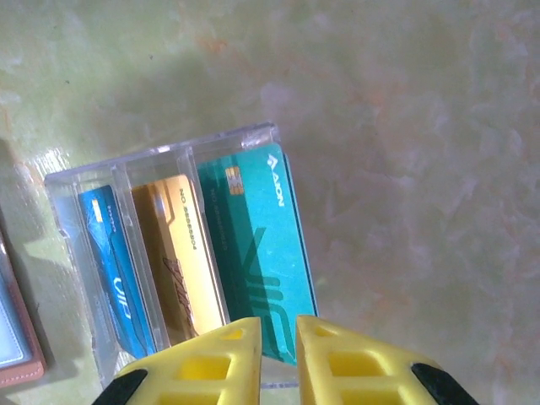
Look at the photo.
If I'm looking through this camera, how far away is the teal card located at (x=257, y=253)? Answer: 130 mm
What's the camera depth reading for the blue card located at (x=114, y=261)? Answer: 154 mm
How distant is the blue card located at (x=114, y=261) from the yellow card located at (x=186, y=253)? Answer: 43 mm
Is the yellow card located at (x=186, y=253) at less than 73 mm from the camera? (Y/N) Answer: N
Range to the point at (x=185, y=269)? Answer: 140 mm
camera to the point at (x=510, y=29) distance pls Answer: 172 mm
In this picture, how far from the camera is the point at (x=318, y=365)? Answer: 64 mm
